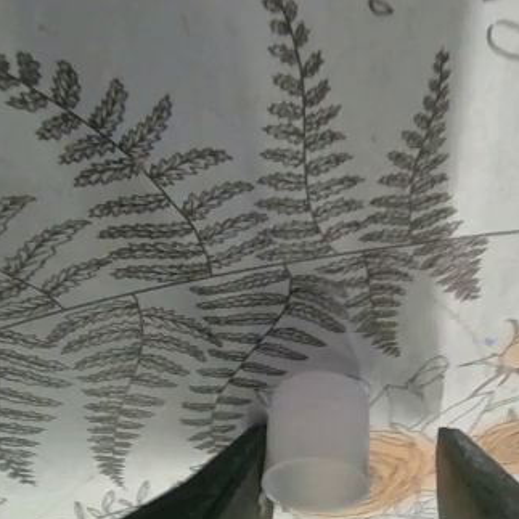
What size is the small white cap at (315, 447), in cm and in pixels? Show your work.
True size ≈ 2.7 cm
Edges: (315, 371), (315, 511)
Apparent size = 511 − 371 = 140 px
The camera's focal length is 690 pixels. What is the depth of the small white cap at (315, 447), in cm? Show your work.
Distance from the camera = focal length × true size ÷ apparent size = 690 × 2.7 ÷ 140 = 13.3 cm
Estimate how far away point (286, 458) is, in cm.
12.6
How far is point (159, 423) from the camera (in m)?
0.138
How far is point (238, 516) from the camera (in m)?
0.104
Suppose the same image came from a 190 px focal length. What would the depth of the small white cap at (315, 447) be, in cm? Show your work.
Distance from the camera = focal length × true size ÷ apparent size = 190 × 2.7 ÷ 140 = 3.7 cm
